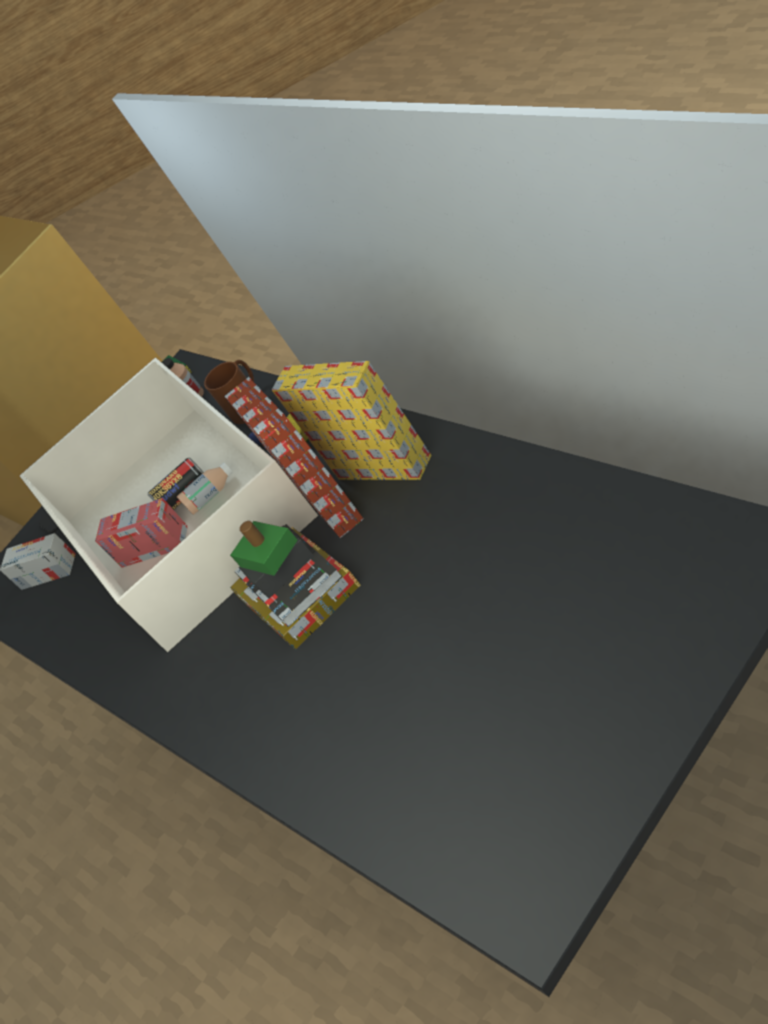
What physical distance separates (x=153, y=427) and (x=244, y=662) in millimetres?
795

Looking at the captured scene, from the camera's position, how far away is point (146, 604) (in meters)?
2.49

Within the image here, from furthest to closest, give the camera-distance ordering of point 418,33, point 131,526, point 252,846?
point 418,33, point 252,846, point 131,526

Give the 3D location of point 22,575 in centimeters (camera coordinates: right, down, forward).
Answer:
(-79.8, 14.0, 289.0)

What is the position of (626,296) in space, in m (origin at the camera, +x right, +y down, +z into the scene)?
(0.437, -0.388, 2.356)

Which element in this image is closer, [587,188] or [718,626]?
[718,626]

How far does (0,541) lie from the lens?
4.55m

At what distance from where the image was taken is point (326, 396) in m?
2.43

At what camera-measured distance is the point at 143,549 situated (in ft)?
9.04

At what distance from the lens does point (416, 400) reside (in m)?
3.29

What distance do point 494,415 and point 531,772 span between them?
4.095 ft

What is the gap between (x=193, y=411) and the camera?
3.06m

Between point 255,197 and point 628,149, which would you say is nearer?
point 628,149

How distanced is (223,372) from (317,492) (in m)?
0.59

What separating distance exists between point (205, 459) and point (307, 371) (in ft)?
1.76

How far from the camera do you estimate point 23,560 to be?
2.86 metres

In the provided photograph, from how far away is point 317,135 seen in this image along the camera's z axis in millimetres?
2569
